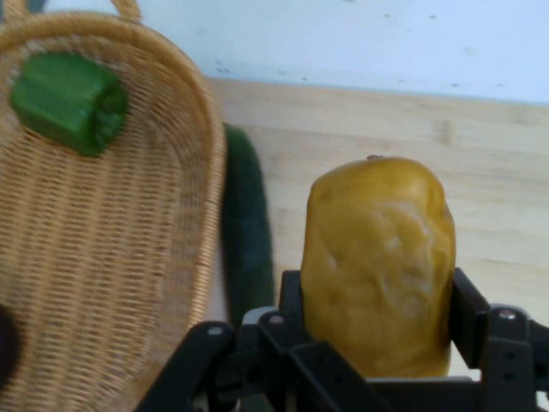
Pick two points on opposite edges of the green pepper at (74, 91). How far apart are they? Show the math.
True size ≈ 7.2 cm
Edges: (51, 139), (90, 59)
Size in the image = √((90 − 51)² + (139 − 59)²) = 89 px
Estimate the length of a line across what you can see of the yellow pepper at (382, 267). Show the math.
True size ≈ 4.7 cm
Edges: (301, 267), (454, 267)
Size in the image = 454 − 301 = 153 px
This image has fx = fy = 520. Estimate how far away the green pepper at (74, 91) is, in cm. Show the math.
Distance from the camera = focal length × true size ÷ size in the image = 520 × 7.2 ÷ 89 = 42.1 cm
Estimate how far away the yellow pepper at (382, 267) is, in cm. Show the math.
Distance from the camera = focal length × true size ÷ size in the image = 520 × 4.7 ÷ 153 = 16.0 cm
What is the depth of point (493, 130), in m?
0.440
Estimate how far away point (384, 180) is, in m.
0.158
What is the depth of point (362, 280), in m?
0.154
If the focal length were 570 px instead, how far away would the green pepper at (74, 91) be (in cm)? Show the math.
Distance from the camera = focal length × true size ÷ size in the image = 570 × 7.2 ÷ 89 = 46.1 cm
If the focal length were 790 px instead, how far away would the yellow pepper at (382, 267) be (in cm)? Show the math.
Distance from the camera = focal length × true size ÷ size in the image = 790 × 4.7 ÷ 153 = 24.3 cm
